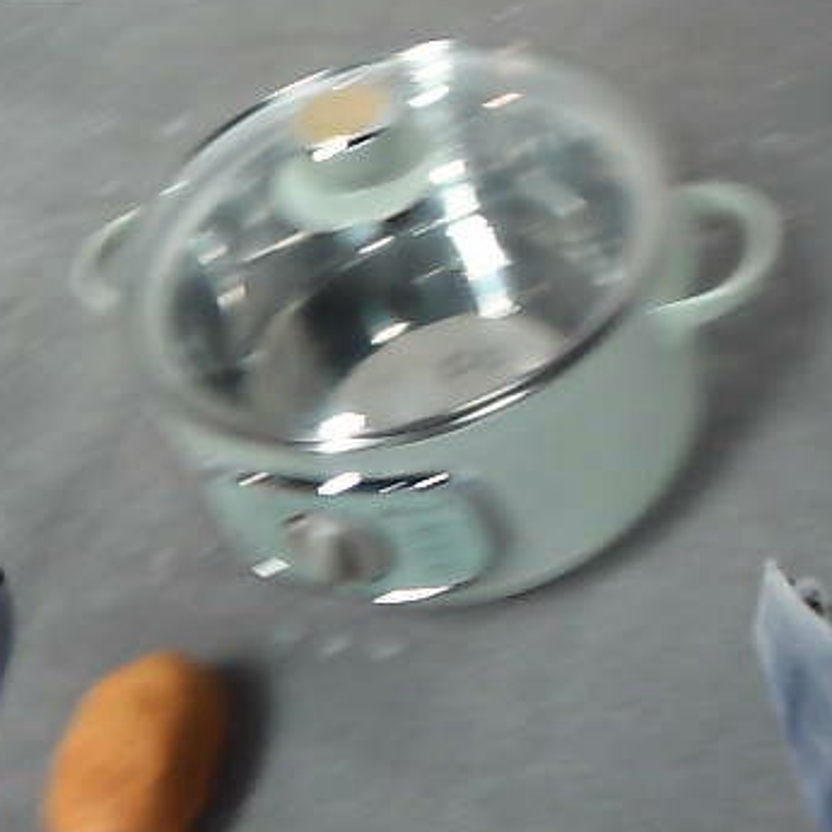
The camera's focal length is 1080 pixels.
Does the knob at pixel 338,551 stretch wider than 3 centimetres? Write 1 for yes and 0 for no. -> 1
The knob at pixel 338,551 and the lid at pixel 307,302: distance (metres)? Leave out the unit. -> 0.183
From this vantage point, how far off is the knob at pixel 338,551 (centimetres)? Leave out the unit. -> 41.2
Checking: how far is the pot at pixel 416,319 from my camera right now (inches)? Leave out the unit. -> 22.8
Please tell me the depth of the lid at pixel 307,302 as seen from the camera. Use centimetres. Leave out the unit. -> 55.8
